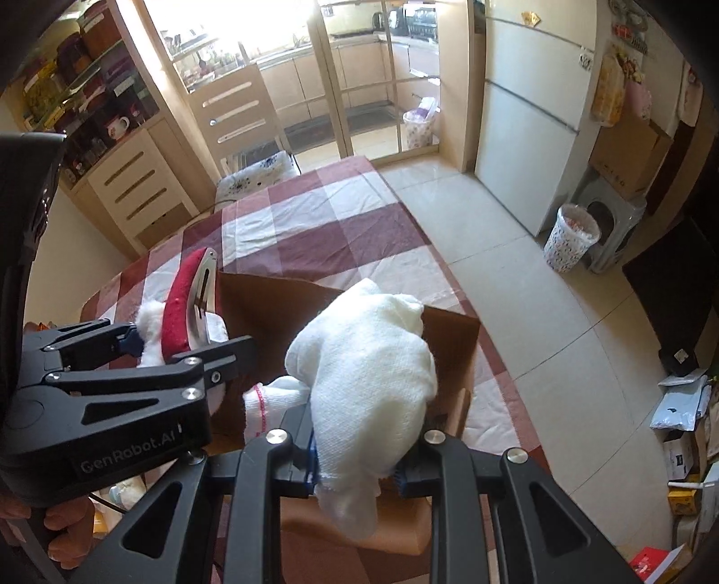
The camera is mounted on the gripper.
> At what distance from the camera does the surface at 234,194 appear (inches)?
~39.9 in
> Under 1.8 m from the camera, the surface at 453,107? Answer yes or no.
yes
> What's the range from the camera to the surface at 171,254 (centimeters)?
~47.5 cm
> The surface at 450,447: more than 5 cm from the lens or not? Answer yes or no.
yes
